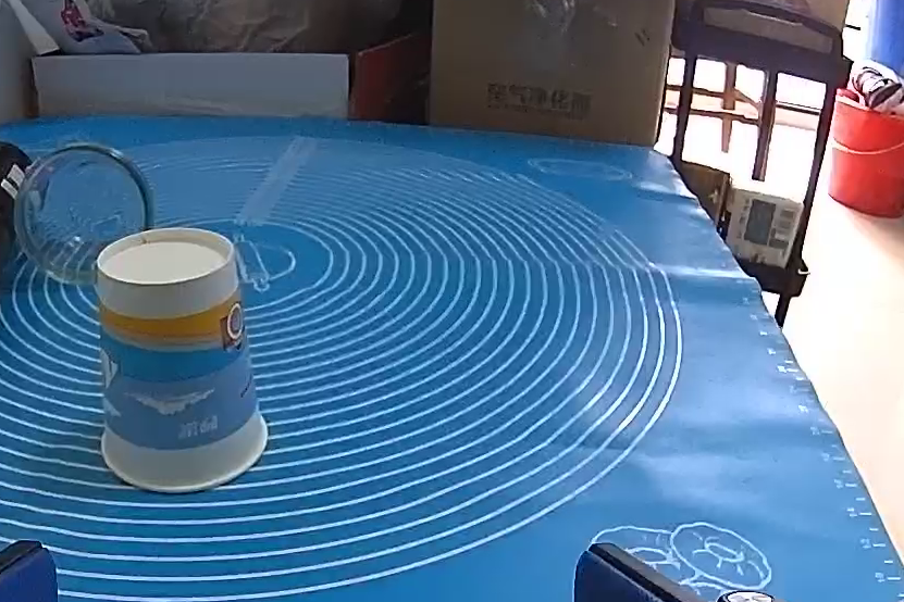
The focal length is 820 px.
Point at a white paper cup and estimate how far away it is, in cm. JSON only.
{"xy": [183, 425], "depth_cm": 29.5}
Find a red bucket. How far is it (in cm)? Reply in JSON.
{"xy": [878, 150], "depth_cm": 183.1}
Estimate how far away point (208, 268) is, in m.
0.281
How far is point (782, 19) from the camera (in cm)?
69.5
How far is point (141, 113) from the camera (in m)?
0.804
